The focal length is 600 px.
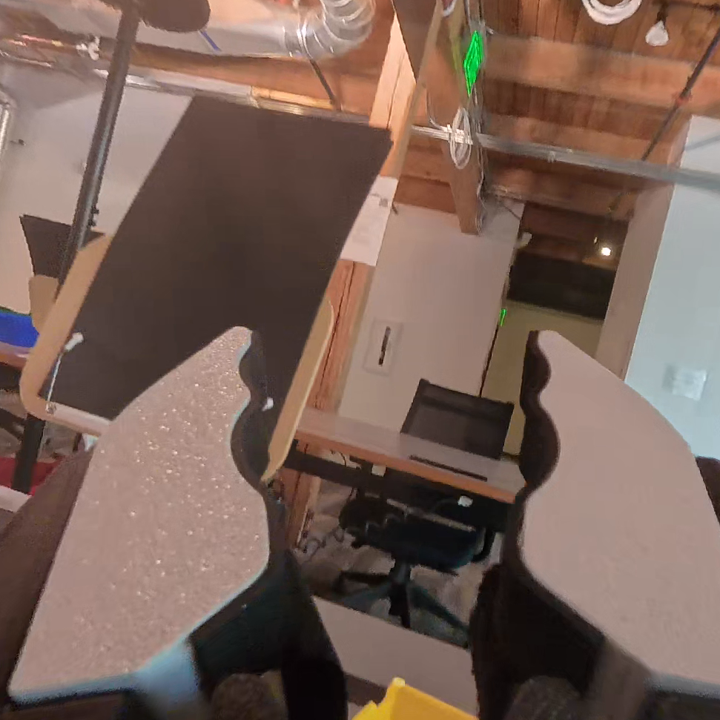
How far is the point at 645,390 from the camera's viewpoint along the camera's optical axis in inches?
174.50

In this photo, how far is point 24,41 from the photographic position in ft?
15.703

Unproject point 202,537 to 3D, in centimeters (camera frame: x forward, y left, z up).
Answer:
(7.8, 2.0, -2.3)

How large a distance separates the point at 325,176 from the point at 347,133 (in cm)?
7.1

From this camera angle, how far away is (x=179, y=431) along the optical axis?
0.096 meters

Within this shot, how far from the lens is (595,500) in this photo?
81 millimetres

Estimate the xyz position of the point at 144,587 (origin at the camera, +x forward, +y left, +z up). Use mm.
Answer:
(72, 25, -27)

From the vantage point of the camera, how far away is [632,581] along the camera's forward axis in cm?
6.9

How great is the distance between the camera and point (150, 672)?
63mm

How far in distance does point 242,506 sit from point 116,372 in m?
0.657

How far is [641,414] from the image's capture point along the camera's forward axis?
9.7 centimetres

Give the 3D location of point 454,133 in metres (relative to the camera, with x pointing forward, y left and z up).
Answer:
(4.250, -0.706, 1.590)

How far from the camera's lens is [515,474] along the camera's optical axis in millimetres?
2189

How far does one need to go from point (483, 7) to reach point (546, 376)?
458.3cm

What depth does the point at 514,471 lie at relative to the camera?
2.313m
